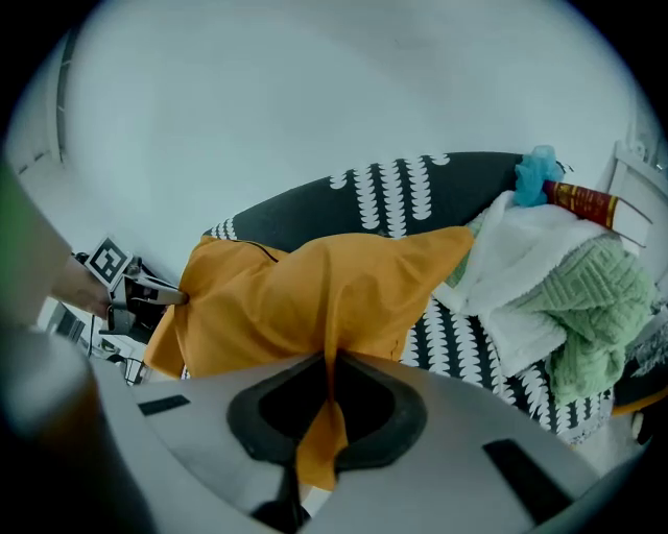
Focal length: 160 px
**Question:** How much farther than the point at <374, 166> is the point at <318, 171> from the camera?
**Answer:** about 2.3 inches

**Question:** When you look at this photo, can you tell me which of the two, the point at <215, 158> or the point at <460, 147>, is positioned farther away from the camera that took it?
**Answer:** the point at <215, 158>

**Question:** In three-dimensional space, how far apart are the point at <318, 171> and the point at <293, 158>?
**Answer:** about 3.3 inches

